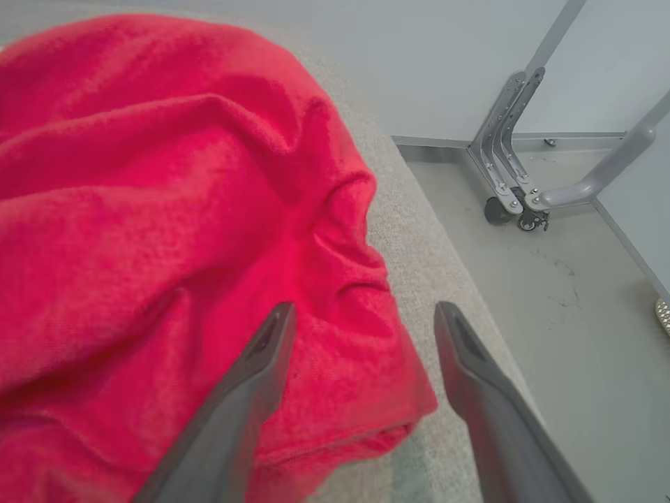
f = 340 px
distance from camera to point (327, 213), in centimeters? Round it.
approx. 12cm
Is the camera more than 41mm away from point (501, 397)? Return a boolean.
true
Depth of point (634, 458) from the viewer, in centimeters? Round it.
approx. 44cm
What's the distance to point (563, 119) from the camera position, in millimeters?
approx. 781mm
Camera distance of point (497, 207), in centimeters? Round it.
approx. 70cm
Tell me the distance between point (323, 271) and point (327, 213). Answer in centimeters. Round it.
approx. 2cm
